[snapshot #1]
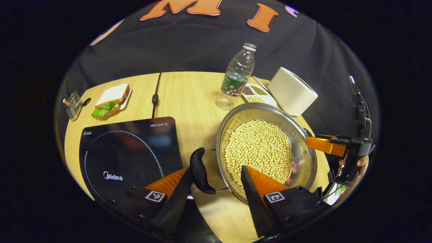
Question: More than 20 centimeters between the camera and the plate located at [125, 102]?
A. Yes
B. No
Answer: A.

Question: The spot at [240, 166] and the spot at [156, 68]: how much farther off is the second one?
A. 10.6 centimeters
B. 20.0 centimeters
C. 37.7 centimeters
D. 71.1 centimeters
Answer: B.

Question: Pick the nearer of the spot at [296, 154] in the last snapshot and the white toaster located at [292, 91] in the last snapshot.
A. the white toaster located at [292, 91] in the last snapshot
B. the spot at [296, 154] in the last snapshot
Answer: B.

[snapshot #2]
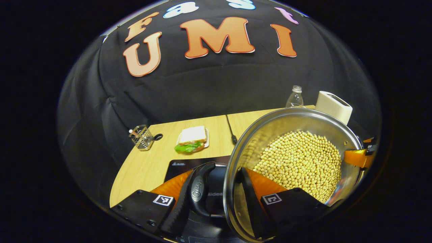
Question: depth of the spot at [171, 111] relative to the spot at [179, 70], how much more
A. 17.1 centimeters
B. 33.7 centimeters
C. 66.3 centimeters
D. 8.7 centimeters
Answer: A.

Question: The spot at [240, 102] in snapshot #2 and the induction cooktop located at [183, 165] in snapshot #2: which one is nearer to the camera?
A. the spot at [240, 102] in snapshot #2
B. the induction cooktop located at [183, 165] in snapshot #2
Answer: B.

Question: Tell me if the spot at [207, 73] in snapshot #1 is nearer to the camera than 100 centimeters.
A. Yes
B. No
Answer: A.

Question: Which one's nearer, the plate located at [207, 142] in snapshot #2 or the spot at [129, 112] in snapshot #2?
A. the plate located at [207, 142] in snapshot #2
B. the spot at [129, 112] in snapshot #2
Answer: A.

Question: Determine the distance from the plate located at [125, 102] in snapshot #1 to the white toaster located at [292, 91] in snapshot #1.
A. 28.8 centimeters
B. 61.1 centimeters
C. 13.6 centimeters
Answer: B.

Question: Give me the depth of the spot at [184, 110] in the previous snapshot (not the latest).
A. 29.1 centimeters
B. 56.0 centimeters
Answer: A.

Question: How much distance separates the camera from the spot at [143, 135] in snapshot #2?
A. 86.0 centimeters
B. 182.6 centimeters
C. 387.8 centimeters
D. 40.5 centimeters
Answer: D.

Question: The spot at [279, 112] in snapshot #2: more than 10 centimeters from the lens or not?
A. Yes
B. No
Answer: A.

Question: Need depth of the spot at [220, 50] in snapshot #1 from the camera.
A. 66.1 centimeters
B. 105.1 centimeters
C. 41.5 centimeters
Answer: C.

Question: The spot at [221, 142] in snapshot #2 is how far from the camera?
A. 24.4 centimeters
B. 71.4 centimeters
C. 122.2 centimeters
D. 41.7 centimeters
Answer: D.

